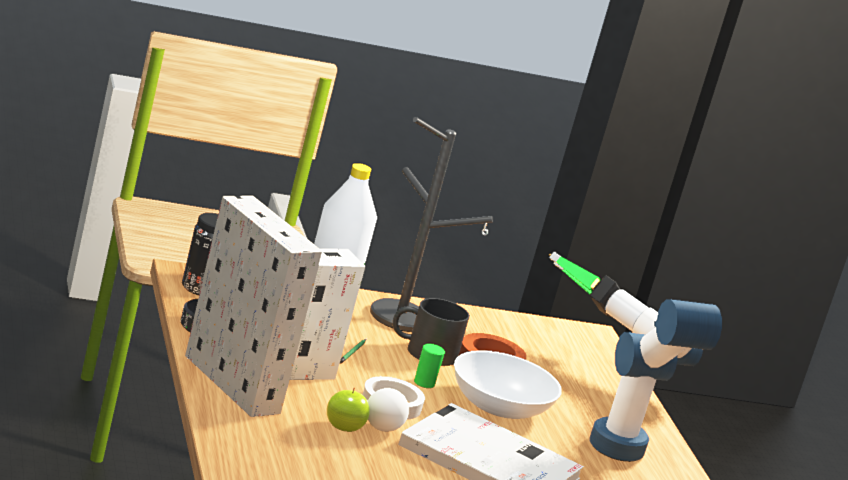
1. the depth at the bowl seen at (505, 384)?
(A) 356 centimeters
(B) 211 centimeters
A
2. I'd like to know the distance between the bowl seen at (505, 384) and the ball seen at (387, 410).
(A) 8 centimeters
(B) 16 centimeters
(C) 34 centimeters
C
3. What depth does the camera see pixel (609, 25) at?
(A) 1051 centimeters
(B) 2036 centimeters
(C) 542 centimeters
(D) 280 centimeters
C
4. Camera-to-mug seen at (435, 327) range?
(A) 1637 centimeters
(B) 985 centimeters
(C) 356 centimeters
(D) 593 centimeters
C
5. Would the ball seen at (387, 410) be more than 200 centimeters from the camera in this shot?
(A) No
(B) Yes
B
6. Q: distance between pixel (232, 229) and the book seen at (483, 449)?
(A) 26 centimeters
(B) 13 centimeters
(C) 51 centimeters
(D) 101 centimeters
C
